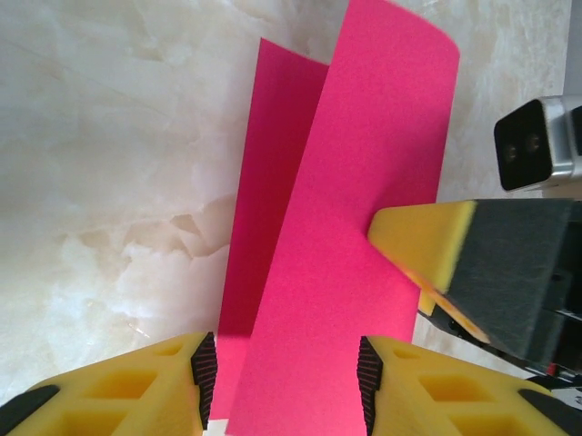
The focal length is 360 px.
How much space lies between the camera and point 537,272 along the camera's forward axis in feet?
0.396

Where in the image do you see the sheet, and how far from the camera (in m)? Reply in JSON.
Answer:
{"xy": [355, 228], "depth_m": 0.154}

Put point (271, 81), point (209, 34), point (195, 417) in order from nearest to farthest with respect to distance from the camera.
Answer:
point (195, 417), point (209, 34), point (271, 81)

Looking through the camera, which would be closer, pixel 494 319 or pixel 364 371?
pixel 364 371

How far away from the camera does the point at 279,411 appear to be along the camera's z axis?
0.142 m

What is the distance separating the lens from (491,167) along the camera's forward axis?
37.7cm

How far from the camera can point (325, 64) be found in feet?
0.677

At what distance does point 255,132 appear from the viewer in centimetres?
17.8

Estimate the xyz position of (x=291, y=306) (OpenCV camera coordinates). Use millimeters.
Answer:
(3, 35, 145)

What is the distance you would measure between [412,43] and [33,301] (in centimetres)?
18.9

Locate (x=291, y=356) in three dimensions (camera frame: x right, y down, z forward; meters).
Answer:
(0.003, 0.055, 0.144)

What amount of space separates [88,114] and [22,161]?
2.7 cm

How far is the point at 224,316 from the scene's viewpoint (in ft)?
0.571

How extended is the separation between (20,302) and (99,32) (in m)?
0.101

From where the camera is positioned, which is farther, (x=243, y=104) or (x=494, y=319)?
(x=243, y=104)

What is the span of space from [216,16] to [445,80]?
0.365 ft

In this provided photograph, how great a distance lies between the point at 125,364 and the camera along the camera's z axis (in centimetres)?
7.2

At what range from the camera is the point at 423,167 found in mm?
167
